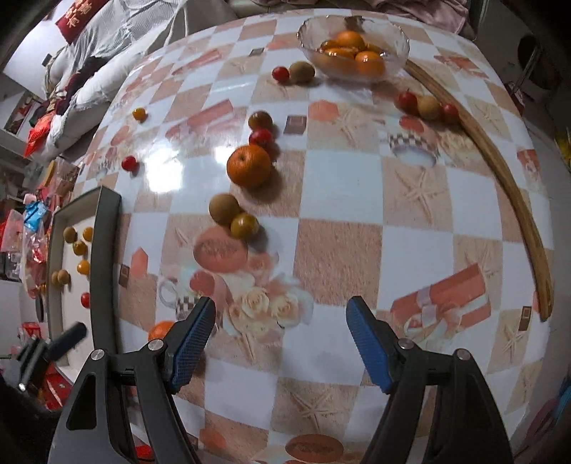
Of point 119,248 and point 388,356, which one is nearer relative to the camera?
point 388,356

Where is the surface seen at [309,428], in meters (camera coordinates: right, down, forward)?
(0.025, 0.156, 0.136)

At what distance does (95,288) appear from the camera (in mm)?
178

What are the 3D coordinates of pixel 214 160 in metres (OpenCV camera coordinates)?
(-0.065, -0.082, 0.199)

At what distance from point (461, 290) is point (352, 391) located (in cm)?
11.9

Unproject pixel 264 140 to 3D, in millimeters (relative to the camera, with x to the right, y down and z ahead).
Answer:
(-13, -88, 172)

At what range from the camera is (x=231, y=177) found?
0.166m

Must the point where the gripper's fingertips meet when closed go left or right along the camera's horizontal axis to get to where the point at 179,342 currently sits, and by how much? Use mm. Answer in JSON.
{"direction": "left", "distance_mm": 41}

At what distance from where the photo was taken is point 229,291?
17.3 centimetres

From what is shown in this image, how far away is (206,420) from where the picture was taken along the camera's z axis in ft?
0.508

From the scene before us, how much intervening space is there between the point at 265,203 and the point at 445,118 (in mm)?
200

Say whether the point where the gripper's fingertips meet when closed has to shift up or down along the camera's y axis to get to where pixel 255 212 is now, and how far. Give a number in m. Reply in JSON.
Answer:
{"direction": "up", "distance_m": 0.062}

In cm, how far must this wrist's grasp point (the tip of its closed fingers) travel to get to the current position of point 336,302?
4.7

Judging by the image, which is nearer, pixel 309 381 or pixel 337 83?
pixel 309 381

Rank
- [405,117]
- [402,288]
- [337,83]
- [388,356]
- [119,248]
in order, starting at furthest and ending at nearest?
1. [119,248]
2. [337,83]
3. [405,117]
4. [402,288]
5. [388,356]

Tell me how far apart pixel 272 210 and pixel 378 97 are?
0.163 m

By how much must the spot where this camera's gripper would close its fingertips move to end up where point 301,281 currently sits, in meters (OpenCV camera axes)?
(0.015, -0.009, 0.032)

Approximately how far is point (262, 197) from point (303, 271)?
6.9 cm

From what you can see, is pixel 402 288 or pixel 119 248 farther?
pixel 119 248

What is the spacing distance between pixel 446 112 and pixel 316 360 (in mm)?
254

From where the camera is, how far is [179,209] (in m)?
0.199

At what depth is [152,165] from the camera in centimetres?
22.2

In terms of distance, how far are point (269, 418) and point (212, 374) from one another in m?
0.064

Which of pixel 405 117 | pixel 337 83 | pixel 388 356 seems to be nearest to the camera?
pixel 388 356

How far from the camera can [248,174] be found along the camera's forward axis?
15.9 cm

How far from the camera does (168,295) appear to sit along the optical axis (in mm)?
186

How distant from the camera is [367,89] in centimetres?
17.7
